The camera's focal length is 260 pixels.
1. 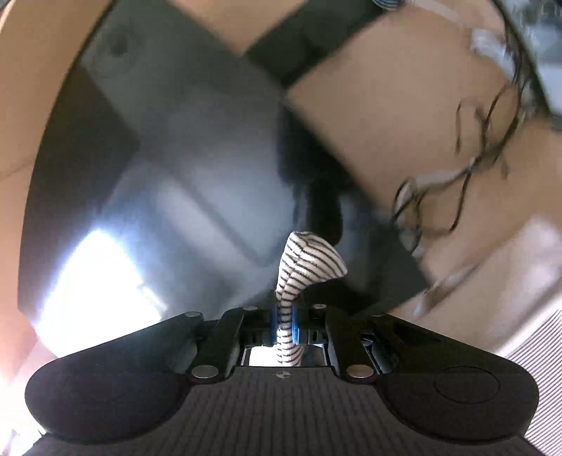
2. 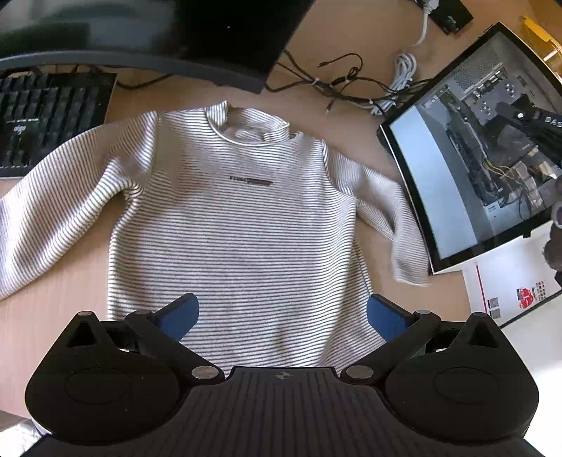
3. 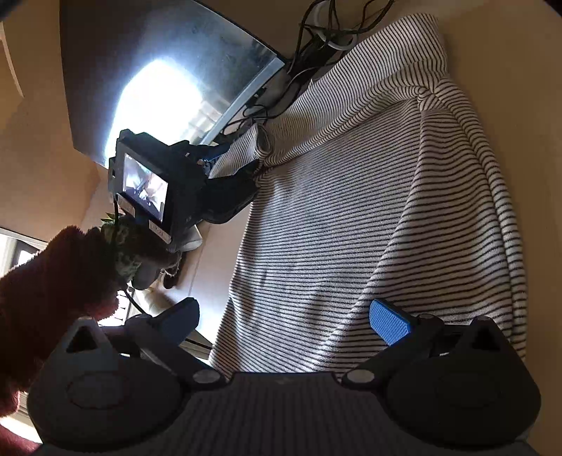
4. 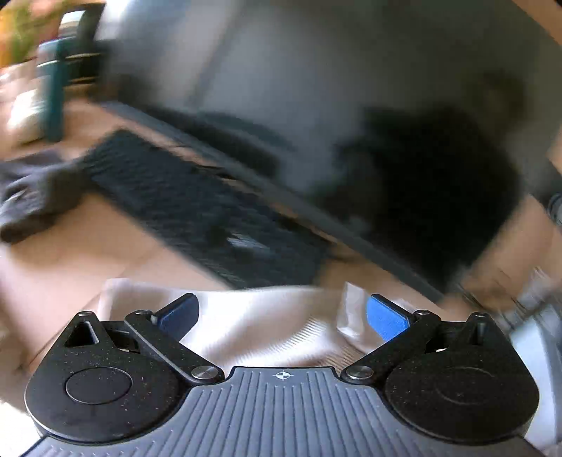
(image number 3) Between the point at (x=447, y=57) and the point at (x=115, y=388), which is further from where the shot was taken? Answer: The point at (x=447, y=57)
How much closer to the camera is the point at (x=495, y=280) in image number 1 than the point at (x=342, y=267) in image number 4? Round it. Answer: 24 centimeters
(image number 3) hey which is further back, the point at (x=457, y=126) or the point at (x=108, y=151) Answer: The point at (x=108, y=151)
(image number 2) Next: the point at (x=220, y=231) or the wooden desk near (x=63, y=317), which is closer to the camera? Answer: The wooden desk near (x=63, y=317)
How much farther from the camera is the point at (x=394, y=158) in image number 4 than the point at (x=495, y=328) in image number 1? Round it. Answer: 11 centimeters
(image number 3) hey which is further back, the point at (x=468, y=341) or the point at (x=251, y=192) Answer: The point at (x=251, y=192)
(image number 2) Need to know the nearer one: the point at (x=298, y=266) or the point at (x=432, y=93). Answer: The point at (x=298, y=266)
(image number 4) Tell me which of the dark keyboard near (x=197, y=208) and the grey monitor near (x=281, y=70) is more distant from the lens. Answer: The dark keyboard
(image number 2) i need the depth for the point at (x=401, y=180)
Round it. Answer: About 51 centimeters
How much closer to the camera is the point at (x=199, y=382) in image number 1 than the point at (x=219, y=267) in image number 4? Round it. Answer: 25 centimeters
